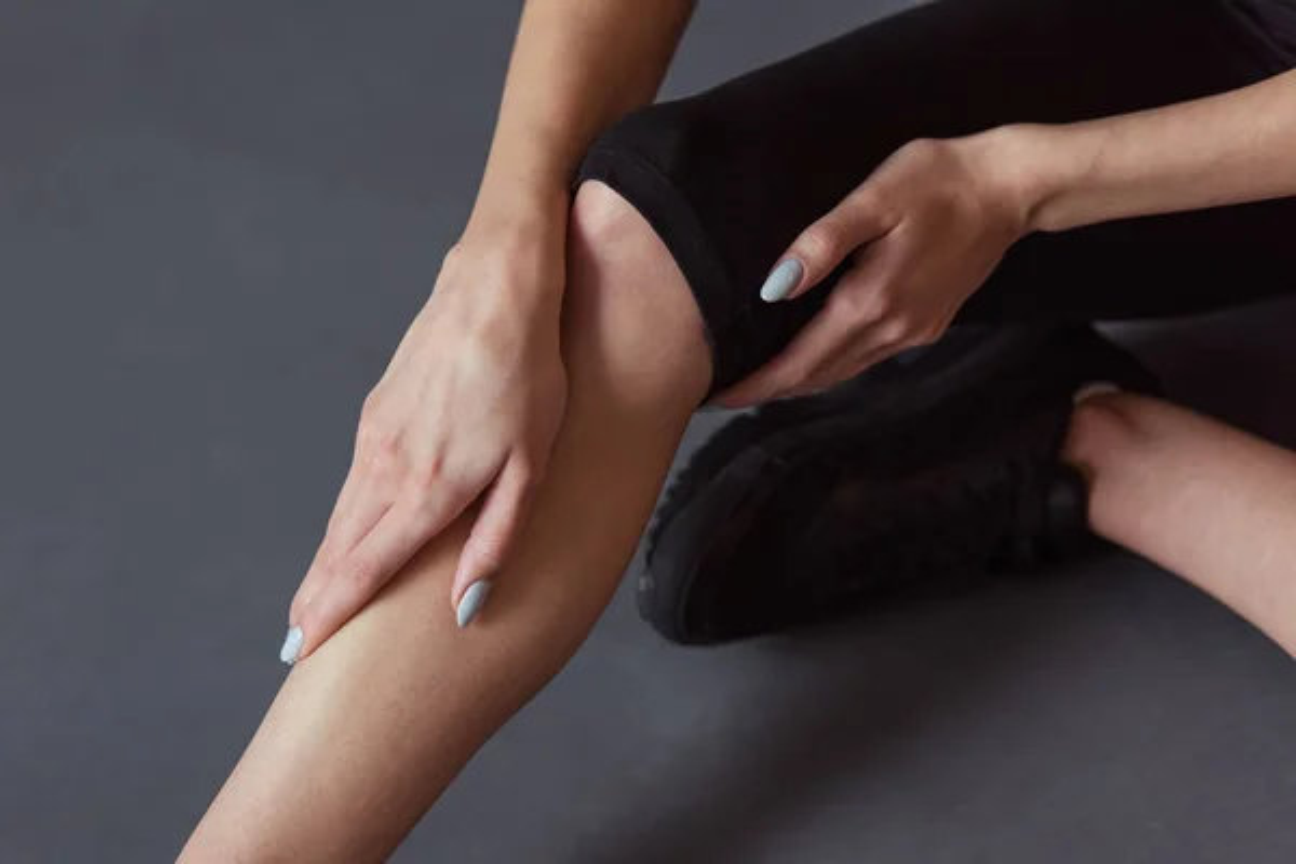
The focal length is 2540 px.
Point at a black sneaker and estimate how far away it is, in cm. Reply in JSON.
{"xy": [880, 487], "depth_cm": 114.4}
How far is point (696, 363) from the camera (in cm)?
95.9
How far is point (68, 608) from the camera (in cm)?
119.1
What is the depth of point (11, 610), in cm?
119.1
